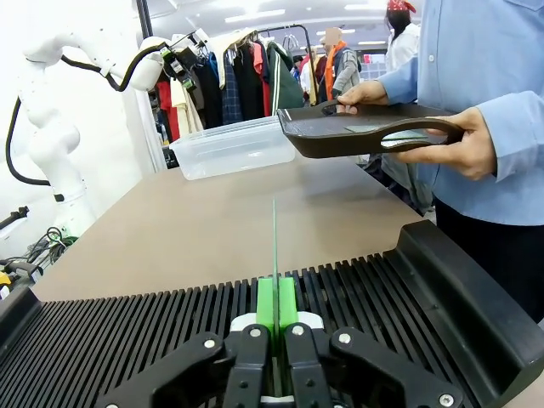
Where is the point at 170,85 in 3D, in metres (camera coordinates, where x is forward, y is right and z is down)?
(1.865, -0.682, -0.837)

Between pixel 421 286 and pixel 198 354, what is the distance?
0.637 feet

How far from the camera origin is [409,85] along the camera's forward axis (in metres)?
0.57

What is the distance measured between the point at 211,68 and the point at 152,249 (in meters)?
1.73

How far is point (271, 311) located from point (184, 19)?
5.31 m

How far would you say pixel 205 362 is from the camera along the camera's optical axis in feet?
0.30

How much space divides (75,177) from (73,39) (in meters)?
0.44

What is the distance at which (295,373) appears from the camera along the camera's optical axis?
0.08 meters

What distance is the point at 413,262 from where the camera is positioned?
243 millimetres

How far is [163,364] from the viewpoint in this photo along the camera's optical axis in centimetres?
8.7

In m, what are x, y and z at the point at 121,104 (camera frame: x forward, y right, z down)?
(1.744, -0.980, -0.682)

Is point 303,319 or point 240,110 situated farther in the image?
point 240,110

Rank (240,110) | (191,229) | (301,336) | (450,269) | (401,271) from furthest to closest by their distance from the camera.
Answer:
(240,110), (191,229), (401,271), (450,269), (301,336)

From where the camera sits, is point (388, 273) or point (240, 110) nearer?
point (388, 273)

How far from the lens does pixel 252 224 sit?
17.66 inches

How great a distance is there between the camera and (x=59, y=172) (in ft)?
2.56

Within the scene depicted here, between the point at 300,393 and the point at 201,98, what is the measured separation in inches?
79.30

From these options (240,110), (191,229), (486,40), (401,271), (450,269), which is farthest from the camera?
(240,110)

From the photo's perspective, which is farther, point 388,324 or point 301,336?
point 388,324

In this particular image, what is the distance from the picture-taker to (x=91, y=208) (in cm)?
88.7

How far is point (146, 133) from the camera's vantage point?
6.786ft

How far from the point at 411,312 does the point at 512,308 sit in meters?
0.08

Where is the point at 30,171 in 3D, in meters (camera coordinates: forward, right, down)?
(1.708, -1.745, -0.281)
